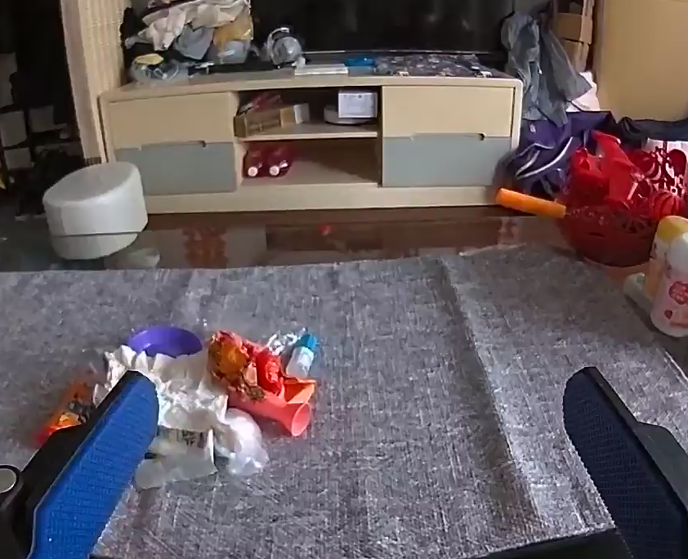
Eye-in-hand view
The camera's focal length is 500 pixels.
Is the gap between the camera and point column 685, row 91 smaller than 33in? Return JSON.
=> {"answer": false}
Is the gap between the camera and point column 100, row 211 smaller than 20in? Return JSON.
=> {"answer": false}
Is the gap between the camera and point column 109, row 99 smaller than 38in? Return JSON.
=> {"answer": false}
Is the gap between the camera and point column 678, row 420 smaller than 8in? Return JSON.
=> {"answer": false}
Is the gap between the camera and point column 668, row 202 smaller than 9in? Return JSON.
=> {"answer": false}
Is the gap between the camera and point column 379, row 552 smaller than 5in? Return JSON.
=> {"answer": false}
